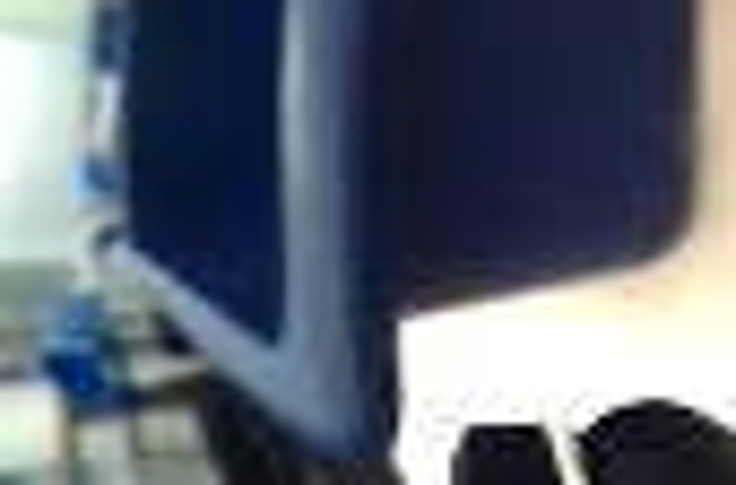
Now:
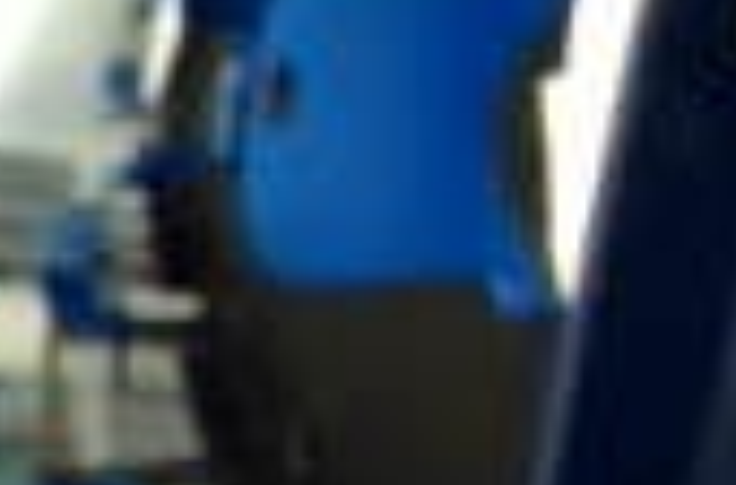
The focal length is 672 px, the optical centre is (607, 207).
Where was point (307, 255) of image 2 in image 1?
hidden
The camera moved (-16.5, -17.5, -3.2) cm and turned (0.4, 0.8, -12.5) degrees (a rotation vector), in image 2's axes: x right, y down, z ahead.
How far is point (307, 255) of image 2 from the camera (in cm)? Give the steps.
In image 1: hidden, so can't triangulate
Estimated depth ≈ 71.6 cm
